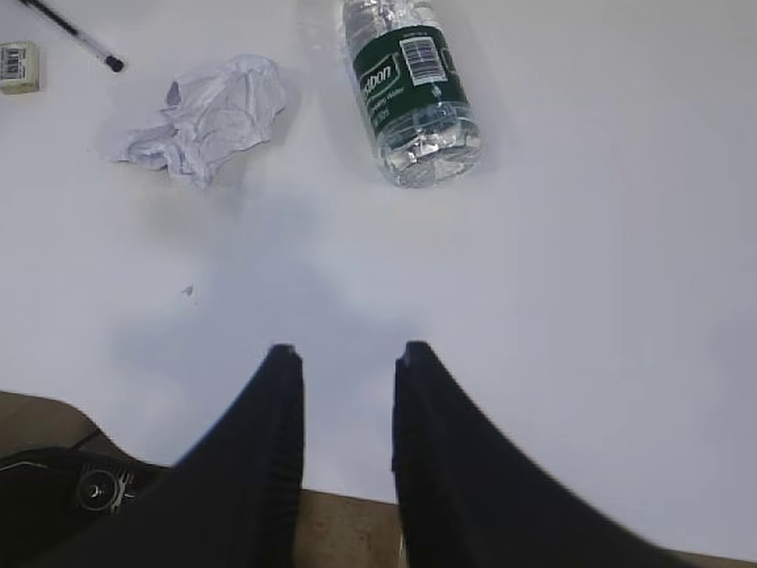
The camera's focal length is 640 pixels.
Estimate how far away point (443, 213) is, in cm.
41.4
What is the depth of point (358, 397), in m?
0.376
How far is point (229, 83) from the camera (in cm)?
37.7
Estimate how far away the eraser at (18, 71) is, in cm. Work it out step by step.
Actual size ≈ 3.4 cm
Opposite edges: (18, 42), (18, 94)
Apparent size = 94 - 42 = 52 px
Distance from the camera = focal length · actual size / apparent size = 640 · 3.4 / 52 = 41.8 cm
